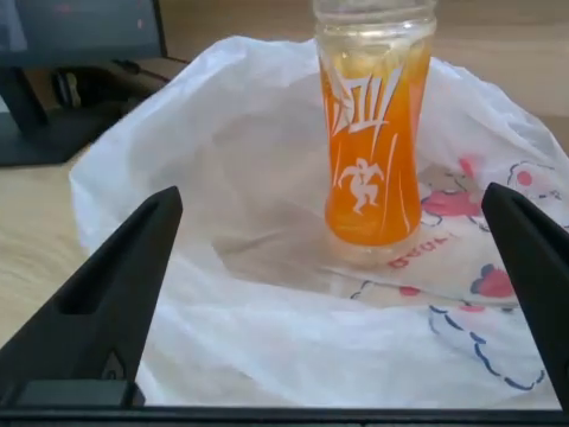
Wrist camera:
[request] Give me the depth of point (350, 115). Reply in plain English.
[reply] About 8.5 inches from the camera.
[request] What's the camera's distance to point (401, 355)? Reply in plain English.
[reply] Estimated at 6.9 inches.
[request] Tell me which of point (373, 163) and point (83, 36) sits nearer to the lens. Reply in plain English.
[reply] Point (373, 163) is nearer.
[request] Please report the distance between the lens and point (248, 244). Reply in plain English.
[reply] Somewhere near 11.5 inches.
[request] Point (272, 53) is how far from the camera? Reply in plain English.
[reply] It's roughly 10.2 inches from the lens.
